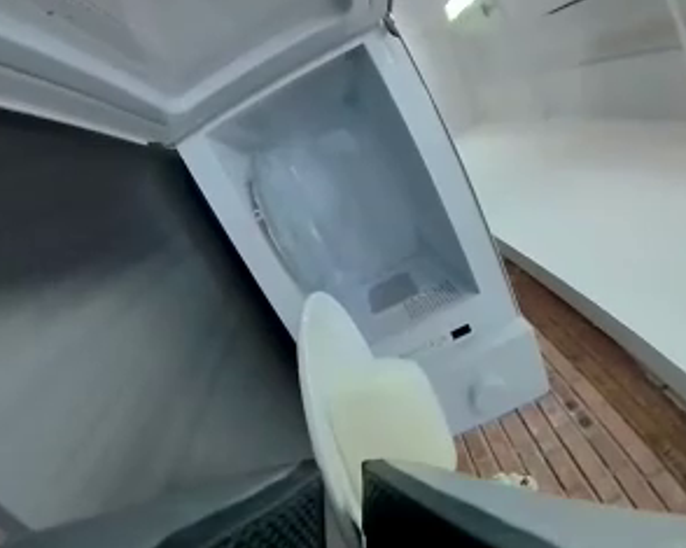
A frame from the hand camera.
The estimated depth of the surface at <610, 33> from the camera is 1.99 m.
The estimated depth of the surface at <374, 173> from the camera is 0.59 m.
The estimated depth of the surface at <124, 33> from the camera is 0.17 m.
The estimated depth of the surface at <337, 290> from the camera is 0.59 m.
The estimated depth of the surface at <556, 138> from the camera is 2.55 m.
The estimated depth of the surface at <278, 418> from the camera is 0.30 m.
